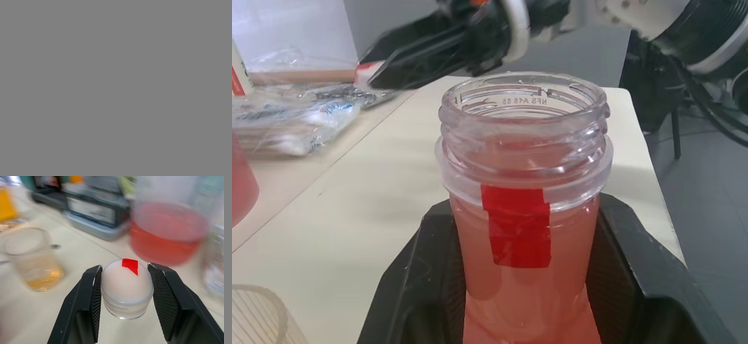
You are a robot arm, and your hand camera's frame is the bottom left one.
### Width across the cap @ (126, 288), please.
Roughly 3.3cm

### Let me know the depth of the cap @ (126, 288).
Roughly 8.0cm

